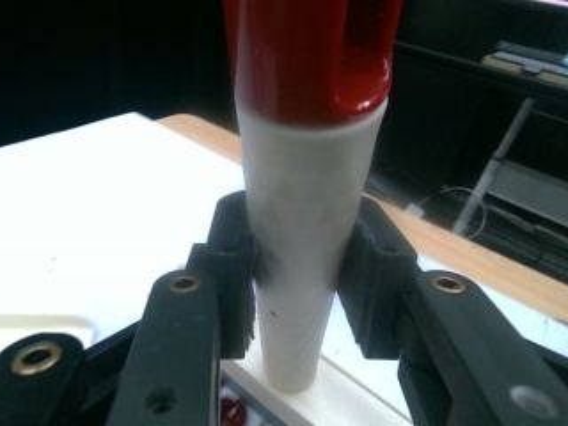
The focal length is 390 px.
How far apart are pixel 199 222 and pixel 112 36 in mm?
985

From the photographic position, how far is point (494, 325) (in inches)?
2.45

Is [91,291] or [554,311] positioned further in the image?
[554,311]

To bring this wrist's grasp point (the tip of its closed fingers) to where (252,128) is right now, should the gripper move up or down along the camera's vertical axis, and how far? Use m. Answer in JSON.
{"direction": "up", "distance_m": 0.021}

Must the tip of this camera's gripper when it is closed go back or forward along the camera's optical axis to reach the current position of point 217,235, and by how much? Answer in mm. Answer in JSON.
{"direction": "back", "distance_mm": 30}

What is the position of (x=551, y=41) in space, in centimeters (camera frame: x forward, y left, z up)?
(131.5, -87.9, 56.5)

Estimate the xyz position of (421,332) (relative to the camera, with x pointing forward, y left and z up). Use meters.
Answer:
(0.068, -0.024, -0.021)

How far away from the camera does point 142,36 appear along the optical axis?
1.163m

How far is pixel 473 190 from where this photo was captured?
1557mm

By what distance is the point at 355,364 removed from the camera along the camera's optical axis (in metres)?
0.253

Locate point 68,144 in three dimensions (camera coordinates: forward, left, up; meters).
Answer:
(0.413, 0.239, 0.076)

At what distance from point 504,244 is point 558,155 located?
461mm

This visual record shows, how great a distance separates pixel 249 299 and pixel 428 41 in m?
1.801

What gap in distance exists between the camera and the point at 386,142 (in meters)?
1.818

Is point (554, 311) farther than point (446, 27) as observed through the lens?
No

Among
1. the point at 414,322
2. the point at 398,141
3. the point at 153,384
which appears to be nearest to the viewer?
the point at 153,384

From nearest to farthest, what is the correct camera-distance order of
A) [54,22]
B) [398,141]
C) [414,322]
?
1. [414,322]
2. [54,22]
3. [398,141]

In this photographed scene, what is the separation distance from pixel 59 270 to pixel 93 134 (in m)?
0.229

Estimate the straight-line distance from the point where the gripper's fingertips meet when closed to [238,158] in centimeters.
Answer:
38.8

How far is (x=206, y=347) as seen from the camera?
56 millimetres

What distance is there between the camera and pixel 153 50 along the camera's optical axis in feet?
4.000

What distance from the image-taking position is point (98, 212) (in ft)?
1.087

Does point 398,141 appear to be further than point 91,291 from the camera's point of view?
Yes

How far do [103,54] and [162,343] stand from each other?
122.9 cm

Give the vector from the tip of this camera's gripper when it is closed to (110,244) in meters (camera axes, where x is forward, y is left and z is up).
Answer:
(0.189, 0.141, -0.019)

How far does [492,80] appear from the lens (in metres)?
0.939

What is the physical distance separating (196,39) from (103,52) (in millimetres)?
341
